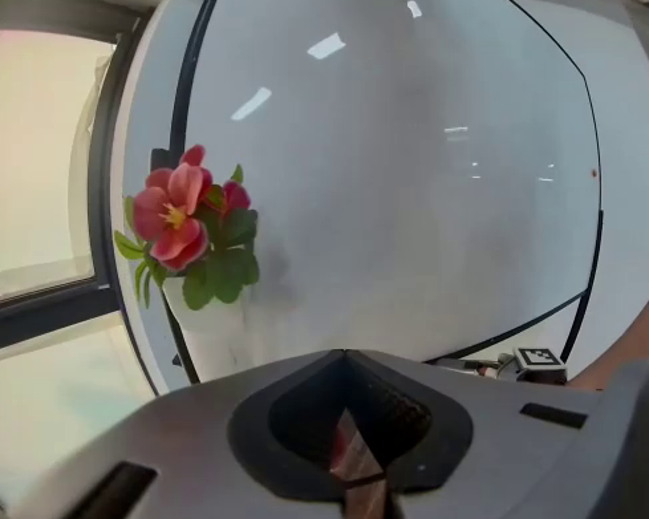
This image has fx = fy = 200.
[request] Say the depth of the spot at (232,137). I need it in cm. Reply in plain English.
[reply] In camera coordinates, the spot at (232,137) has a depth of 19.4 centimeters.
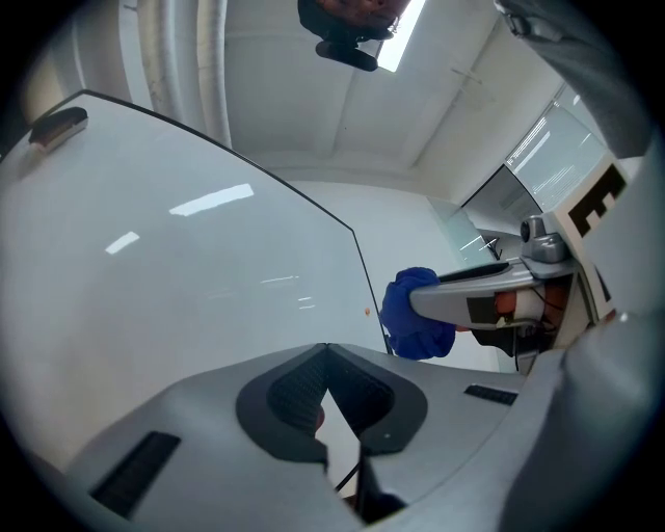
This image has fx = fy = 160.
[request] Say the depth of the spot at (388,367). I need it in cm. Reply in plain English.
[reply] In camera coordinates, the spot at (388,367) has a depth of 7.0 centimeters.
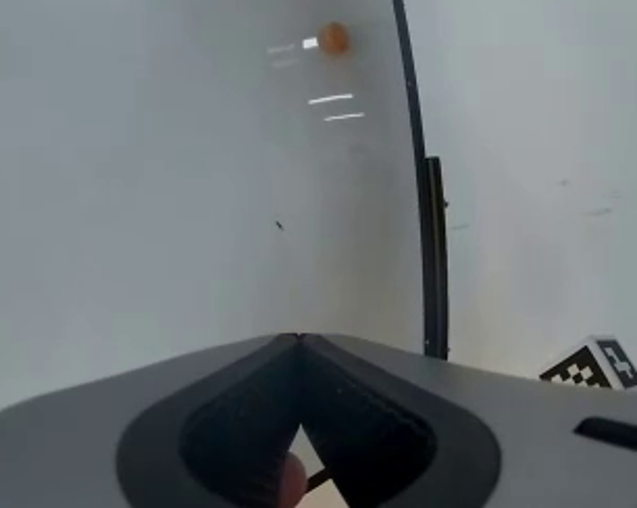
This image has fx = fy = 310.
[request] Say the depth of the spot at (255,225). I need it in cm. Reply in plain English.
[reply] In camera coordinates, the spot at (255,225) has a depth of 23.7 centimeters.
